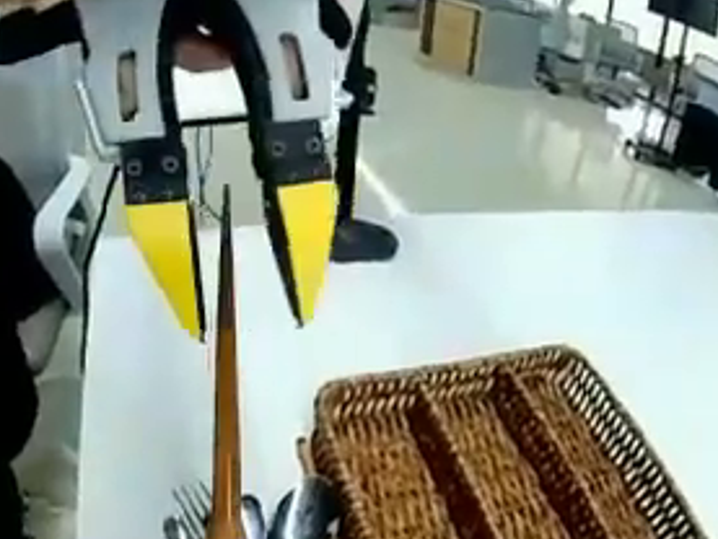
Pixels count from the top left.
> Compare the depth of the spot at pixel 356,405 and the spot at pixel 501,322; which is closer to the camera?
spot at pixel 356,405
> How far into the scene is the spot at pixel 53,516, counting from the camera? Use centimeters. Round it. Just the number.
101
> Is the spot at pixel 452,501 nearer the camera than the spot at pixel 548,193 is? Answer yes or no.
yes
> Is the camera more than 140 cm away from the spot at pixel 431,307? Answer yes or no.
no
